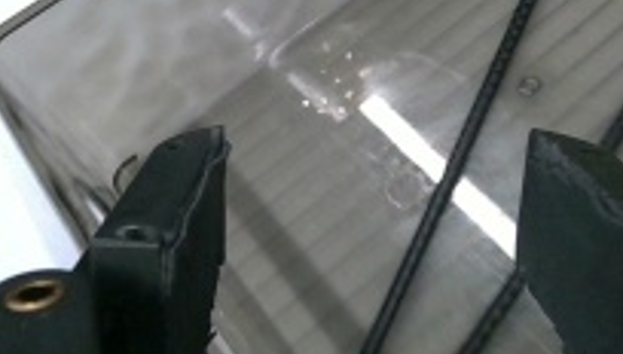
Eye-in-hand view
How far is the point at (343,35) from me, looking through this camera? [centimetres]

24.3 centimetres.

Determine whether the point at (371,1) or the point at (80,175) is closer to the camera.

The point at (80,175).

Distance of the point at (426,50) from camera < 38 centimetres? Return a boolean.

True

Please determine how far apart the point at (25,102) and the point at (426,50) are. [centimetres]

13.3 centimetres.

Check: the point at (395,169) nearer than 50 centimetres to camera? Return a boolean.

True

